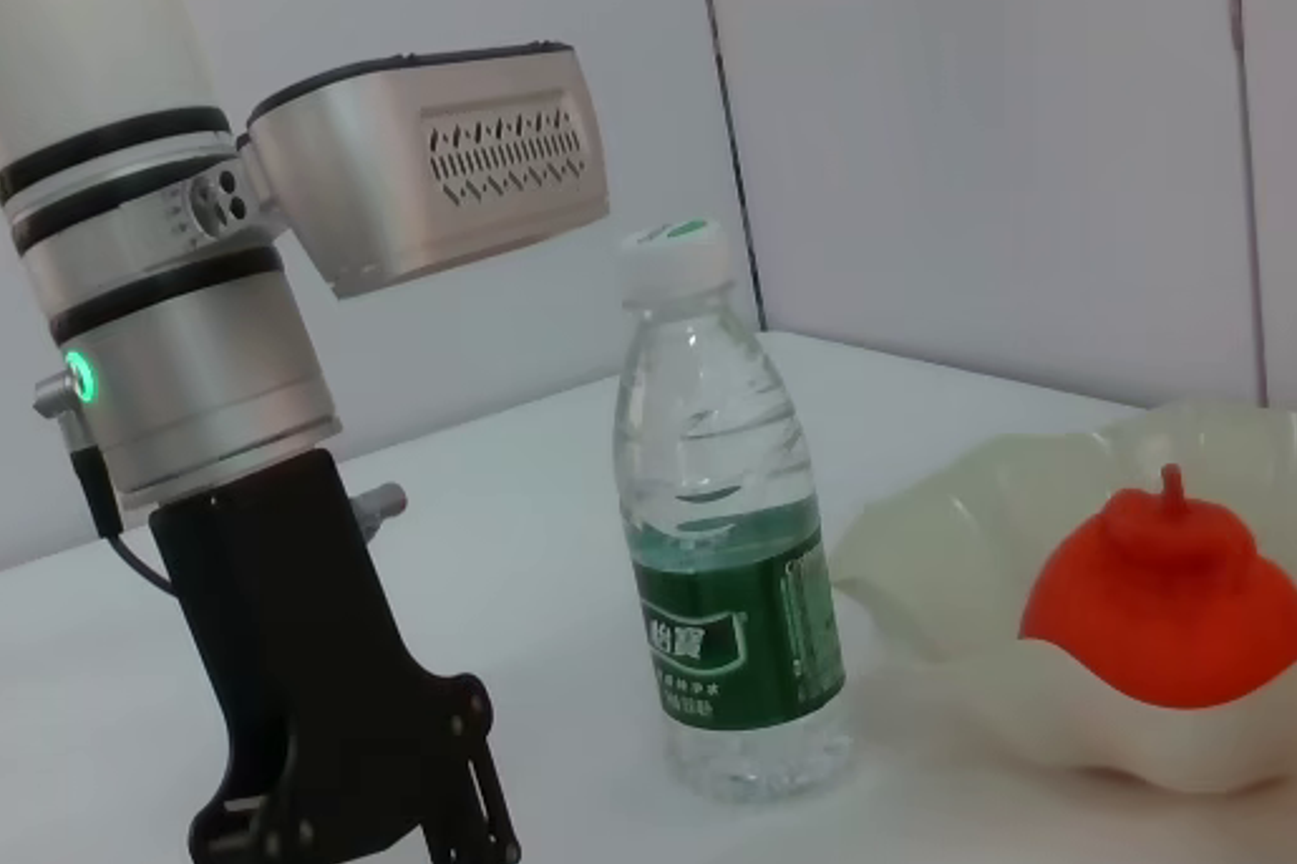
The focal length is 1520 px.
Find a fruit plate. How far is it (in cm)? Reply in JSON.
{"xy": [940, 560], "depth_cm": 53.2}
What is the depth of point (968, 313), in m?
0.874
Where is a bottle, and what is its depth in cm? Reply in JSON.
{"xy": [711, 454], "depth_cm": 44.3}
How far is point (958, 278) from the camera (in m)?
0.872
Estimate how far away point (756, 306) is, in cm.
107.3
